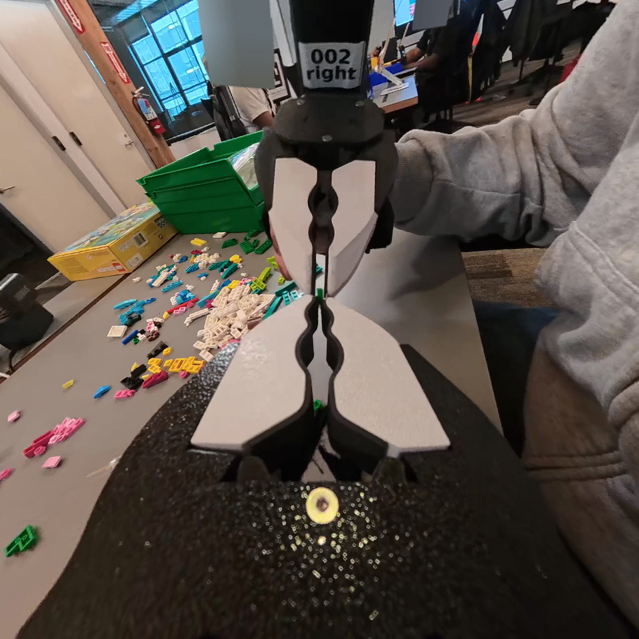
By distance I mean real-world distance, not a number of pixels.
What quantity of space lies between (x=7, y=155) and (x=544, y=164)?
470.8cm

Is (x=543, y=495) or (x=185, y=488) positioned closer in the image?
(x=185, y=488)

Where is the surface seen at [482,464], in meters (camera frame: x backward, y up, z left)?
(-0.060, -0.032, -0.037)

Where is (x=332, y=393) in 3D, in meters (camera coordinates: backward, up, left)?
(-0.077, -0.021, -0.004)

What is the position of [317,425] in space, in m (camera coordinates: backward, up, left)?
(-0.196, -0.078, 0.002)

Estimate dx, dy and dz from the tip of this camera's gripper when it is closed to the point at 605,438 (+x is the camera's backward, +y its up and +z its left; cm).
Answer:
(-2.9, -8.6, -18.3)

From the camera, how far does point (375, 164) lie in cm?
16.6

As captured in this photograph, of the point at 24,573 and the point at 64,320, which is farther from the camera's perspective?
the point at 64,320

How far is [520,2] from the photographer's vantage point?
2520mm

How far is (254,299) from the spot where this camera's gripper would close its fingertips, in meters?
0.198

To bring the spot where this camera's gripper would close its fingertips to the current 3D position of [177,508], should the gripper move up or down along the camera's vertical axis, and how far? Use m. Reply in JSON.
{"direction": "down", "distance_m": 0.044}

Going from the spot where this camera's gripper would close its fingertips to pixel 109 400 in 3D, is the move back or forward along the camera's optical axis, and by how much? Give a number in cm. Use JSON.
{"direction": "forward", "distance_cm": 13.6}

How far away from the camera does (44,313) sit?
1.488 feet

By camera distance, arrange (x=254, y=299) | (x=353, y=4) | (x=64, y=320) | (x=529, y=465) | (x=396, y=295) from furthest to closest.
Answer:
1. (x=64, y=320)
2. (x=254, y=299)
3. (x=396, y=295)
4. (x=529, y=465)
5. (x=353, y=4)

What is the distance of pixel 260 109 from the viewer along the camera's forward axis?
1.688 metres

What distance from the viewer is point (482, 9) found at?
2102 millimetres

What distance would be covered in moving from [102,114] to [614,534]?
569.6 cm

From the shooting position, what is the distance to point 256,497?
51 millimetres

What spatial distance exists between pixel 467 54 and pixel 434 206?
9.899ft

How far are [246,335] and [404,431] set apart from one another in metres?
0.062

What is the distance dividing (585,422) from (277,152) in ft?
0.912

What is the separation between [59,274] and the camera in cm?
322.5

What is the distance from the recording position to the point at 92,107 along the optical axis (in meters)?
3.650

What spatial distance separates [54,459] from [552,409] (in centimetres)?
42.0

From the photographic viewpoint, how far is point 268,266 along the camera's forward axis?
0.398 metres

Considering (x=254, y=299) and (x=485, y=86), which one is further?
(x=485, y=86)

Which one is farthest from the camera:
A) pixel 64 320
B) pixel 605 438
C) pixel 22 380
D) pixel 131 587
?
pixel 64 320
